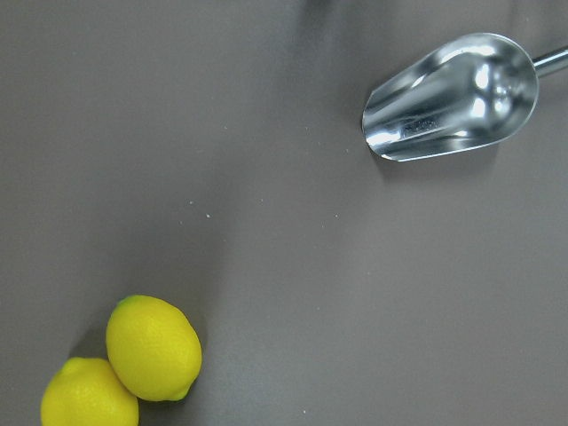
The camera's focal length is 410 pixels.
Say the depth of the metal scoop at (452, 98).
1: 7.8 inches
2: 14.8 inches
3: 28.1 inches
2
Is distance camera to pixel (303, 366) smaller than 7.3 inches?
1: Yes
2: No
2
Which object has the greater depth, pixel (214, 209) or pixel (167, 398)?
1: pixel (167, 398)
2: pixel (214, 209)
2
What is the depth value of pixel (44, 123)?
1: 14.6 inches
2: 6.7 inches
1
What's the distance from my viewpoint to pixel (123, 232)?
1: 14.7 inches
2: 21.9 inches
1
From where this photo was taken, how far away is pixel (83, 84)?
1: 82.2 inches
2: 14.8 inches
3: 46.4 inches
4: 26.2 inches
2
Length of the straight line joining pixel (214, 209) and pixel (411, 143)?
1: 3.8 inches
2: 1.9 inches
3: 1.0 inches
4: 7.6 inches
4
